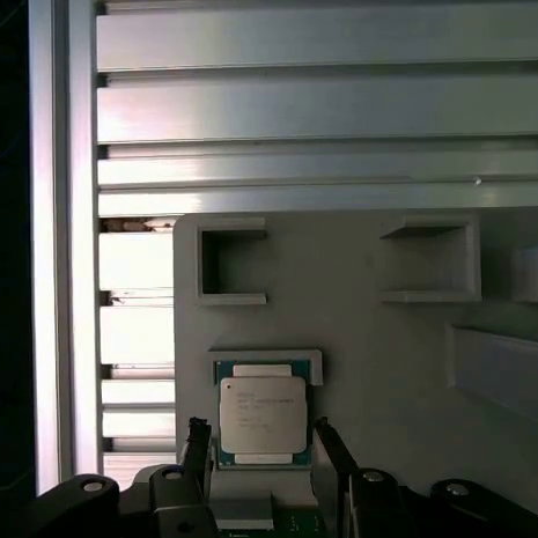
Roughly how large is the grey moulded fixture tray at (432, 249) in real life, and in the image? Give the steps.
Real span ~ 3.8 cm
Edges: (430, 215), (430, 302)
Span in pixels = 302 - 215 = 87 px
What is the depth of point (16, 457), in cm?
109.1
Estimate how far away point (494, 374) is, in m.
0.193
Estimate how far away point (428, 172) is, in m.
0.243
